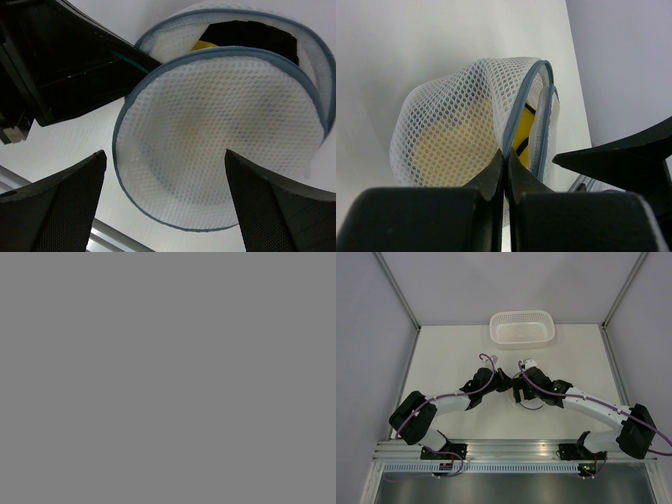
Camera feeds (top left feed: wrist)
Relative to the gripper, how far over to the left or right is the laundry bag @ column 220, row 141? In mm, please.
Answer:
Right: 42 millimetres.
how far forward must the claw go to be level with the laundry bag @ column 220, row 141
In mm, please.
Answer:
9 millimetres.
